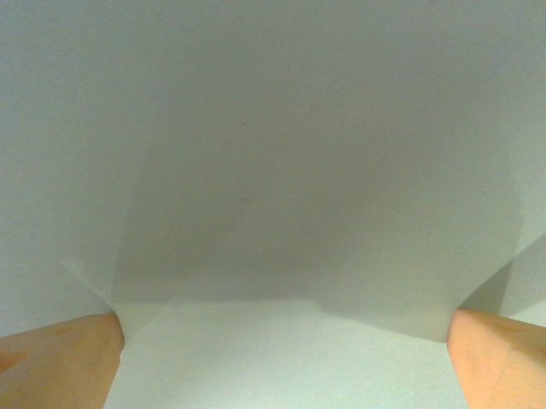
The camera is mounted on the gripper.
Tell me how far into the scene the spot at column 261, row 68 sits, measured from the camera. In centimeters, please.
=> 6.5 cm
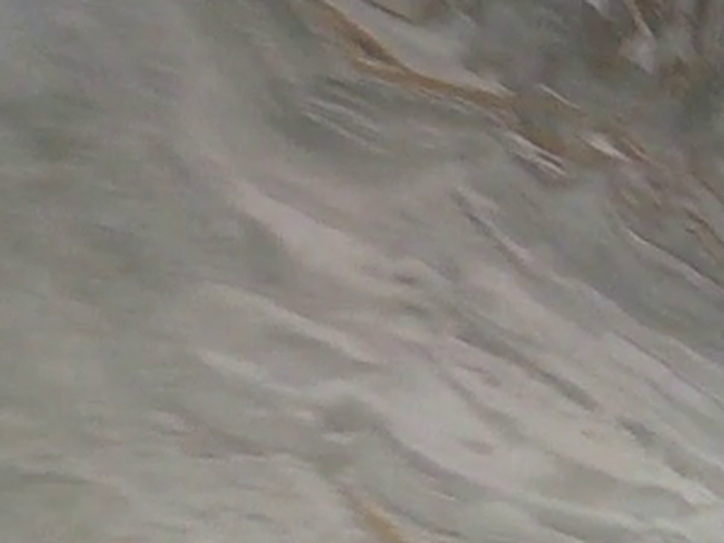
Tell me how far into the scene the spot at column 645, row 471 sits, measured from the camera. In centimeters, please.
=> 19.9 cm
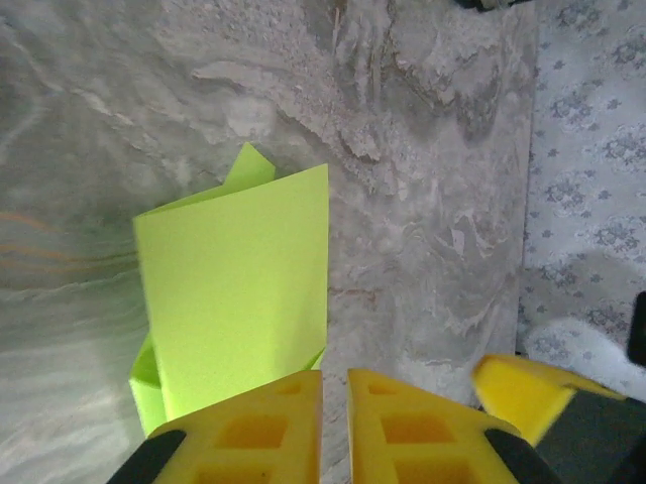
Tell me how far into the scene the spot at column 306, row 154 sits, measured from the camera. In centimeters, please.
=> 17.8 cm
